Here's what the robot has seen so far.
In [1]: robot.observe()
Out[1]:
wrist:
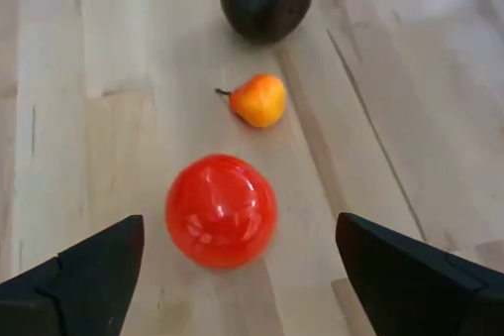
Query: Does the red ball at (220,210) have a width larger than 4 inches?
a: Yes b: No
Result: b
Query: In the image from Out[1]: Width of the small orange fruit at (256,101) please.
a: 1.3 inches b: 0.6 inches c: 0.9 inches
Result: a
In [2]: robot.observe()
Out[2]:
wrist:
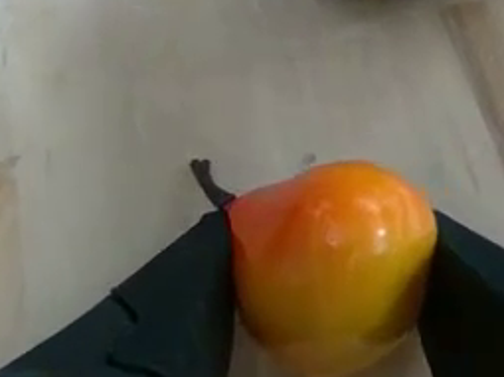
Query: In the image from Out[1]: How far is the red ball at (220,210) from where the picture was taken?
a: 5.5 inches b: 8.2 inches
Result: a
